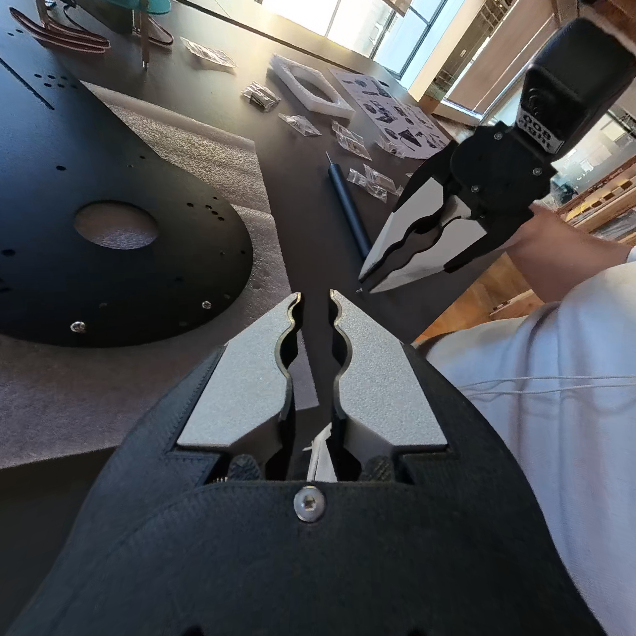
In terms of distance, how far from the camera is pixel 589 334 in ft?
0.592

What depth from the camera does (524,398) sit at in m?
0.175

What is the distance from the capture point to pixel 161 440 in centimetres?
6.5

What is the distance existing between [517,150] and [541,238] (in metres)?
0.121

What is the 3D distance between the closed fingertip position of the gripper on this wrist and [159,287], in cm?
8.9

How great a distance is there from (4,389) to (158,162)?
174 millimetres

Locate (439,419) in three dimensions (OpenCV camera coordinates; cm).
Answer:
(3.2, 2.6, 6.9)

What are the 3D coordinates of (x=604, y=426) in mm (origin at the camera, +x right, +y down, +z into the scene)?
(152, 57, 141)

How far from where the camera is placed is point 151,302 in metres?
0.144

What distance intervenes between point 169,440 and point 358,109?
67.7cm

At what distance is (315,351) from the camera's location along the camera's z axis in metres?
0.192

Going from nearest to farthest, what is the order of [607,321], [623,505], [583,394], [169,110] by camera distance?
1. [623,505]
2. [583,394]
3. [607,321]
4. [169,110]

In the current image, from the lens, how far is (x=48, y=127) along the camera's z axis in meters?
0.172

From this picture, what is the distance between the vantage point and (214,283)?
6.63 inches

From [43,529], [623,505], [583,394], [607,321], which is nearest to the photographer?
[43,529]

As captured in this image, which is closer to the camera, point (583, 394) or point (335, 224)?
point (583, 394)

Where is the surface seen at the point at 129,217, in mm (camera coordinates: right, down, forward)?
(-119, -63, 168)

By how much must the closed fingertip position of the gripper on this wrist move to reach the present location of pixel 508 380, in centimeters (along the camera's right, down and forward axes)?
(13.4, 5.8, 3.4)

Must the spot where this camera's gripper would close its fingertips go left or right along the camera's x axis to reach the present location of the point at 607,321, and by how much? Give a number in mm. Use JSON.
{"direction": "right", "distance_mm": 195}

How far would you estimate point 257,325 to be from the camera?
4.17 inches

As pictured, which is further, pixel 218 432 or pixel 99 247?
pixel 99 247

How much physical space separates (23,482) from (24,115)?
8.49 inches

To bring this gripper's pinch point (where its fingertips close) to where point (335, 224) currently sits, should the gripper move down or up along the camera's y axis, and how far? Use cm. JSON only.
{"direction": "up", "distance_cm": 8.7}

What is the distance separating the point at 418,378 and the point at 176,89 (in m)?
0.366

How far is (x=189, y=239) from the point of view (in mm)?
177

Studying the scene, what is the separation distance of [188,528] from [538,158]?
0.947 ft

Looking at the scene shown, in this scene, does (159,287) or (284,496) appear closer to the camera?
(284,496)
